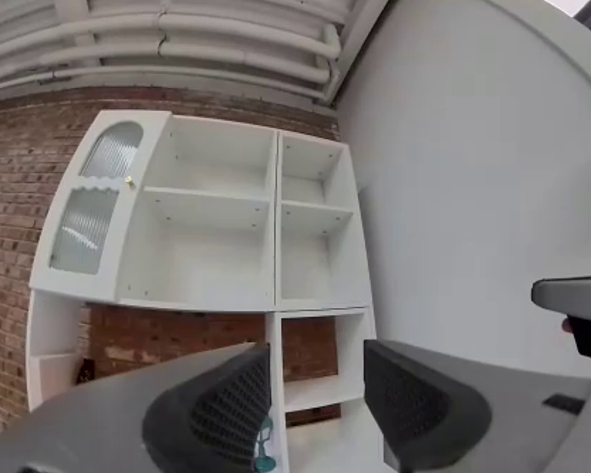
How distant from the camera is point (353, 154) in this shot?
3.870 ft

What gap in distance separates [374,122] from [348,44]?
62.3cm

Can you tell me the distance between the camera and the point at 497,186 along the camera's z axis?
0.41 meters

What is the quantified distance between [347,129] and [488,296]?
3.997ft

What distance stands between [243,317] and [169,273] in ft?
1.05

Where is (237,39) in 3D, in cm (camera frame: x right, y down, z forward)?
(-35.6, -113.0, 95.2)

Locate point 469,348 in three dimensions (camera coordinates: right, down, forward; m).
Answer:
(0.473, 0.318, 0.443)

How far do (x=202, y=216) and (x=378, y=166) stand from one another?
0.79m

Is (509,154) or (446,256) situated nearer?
(509,154)

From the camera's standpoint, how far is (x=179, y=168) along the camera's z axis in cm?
84.2

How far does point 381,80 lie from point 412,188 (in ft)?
2.25

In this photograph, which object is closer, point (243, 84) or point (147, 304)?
point (147, 304)

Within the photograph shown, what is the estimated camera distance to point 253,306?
53.4 cm

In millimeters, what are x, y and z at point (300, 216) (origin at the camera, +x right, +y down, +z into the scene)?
(17, -70, 748)

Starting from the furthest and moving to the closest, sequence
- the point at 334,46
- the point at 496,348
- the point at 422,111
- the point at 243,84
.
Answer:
1. the point at 243,84
2. the point at 334,46
3. the point at 422,111
4. the point at 496,348

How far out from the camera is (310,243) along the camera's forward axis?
35.39 inches

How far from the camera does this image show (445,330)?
532 mm

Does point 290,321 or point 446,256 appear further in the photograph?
point 290,321

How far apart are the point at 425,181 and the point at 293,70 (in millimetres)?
971

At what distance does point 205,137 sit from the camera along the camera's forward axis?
766mm

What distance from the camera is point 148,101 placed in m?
1.04

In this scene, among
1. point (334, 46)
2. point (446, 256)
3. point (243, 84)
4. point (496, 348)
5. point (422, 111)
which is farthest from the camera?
point (243, 84)

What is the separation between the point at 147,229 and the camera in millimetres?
611
